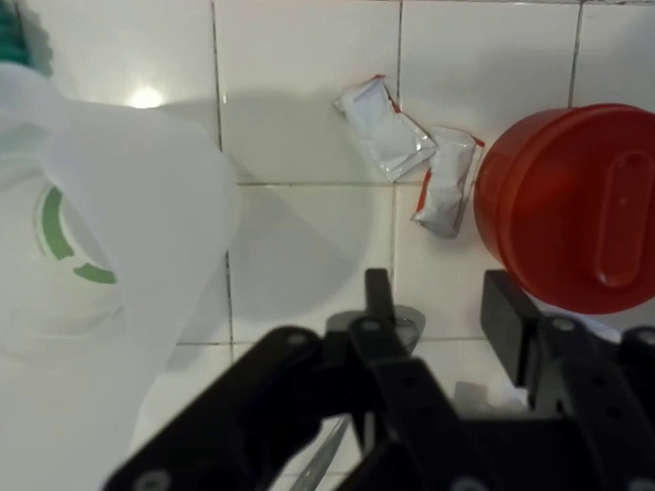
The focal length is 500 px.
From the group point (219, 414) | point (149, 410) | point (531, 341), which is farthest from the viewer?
point (149, 410)

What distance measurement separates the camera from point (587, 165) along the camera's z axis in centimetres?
26.0

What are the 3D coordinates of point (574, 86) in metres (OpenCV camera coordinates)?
(0.156, -0.101, 0.311)

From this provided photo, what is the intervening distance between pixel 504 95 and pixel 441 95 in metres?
0.04

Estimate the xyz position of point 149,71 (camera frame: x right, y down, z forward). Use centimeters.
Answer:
(-10.6, -10.3, 30.3)

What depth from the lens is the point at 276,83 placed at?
0.31 meters

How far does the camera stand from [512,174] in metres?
0.27

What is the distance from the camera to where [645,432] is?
0.261 ft

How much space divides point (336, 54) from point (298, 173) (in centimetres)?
7.6

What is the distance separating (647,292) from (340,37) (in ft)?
0.76

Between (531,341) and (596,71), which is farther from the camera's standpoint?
(596,71)

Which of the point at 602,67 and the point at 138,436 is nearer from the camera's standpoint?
the point at 602,67

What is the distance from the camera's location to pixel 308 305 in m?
0.35

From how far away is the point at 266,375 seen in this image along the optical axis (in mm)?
106

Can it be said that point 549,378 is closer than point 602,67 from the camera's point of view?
Yes

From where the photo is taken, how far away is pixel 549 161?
262mm

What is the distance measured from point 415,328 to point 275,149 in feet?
0.49

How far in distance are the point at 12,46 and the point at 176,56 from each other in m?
0.09

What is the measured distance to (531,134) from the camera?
276 mm

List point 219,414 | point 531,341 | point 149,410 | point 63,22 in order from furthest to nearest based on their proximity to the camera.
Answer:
point 149,410 → point 63,22 → point 531,341 → point 219,414

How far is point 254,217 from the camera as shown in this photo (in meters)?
0.33

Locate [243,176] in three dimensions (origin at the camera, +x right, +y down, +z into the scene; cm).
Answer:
(-5.3, -4.4, 32.1)

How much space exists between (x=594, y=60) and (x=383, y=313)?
0.875 feet
